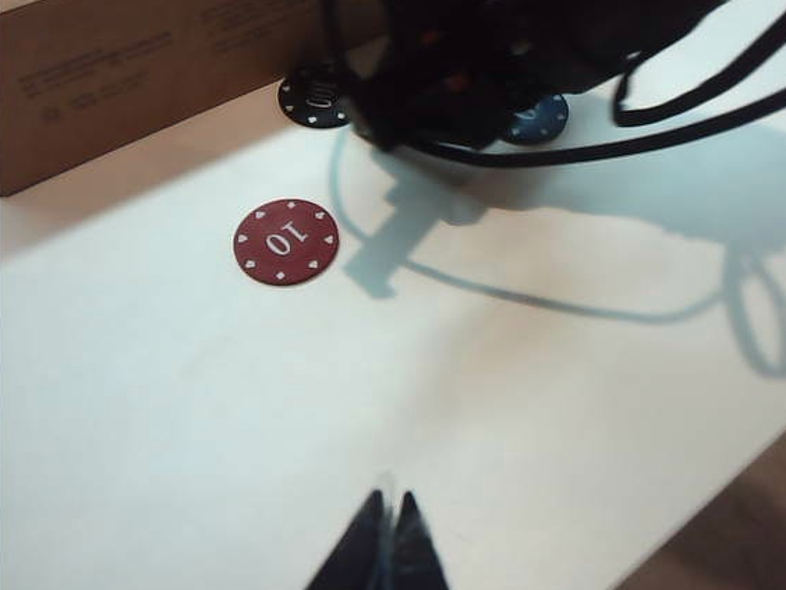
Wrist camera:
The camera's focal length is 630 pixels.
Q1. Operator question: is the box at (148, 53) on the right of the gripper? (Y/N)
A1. N

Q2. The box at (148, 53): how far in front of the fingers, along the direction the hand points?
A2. I'd say 184 mm.

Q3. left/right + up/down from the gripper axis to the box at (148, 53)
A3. Shift 107 mm left and 32 mm up.

